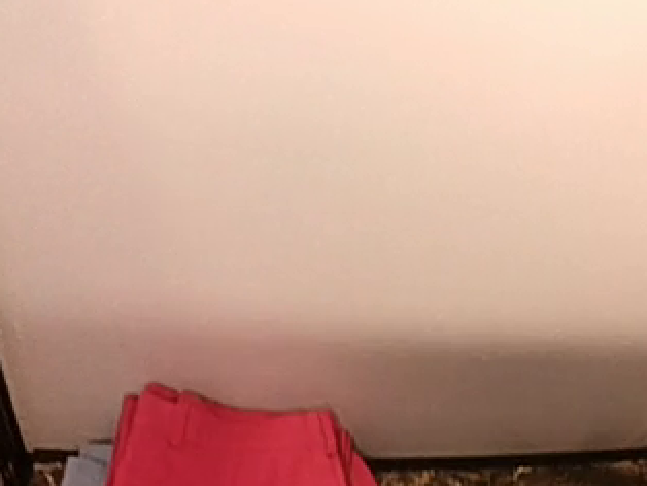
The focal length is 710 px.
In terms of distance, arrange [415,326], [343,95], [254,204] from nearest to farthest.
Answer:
[343,95] < [254,204] < [415,326]

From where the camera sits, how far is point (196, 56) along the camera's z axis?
1.790 feet

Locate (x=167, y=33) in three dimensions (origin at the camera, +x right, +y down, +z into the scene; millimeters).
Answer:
(-125, -164, 536)

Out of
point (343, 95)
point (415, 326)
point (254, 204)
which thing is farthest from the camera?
point (415, 326)

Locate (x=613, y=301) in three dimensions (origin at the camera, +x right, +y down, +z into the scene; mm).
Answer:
(294, 58, 676)

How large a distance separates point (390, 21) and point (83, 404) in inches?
19.61

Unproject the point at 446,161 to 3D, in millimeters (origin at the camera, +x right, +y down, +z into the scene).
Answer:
(104, -70, 597)

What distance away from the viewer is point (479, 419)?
75.3cm

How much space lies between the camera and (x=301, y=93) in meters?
0.56

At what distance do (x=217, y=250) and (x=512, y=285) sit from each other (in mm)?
281

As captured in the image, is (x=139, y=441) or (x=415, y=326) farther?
(x=415, y=326)

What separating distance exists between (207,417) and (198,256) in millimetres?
164

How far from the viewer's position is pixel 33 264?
636 millimetres

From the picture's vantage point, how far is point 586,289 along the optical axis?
0.67 m

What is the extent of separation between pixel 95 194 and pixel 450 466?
46.9cm

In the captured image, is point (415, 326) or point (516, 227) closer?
point (516, 227)

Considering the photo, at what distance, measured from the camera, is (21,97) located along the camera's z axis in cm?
55.6

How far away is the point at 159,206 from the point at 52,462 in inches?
13.28

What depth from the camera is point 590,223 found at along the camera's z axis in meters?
0.63

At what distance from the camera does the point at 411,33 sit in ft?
1.77

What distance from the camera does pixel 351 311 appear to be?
67.3 centimetres

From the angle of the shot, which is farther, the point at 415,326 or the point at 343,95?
the point at 415,326

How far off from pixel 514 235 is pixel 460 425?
24.4 centimetres
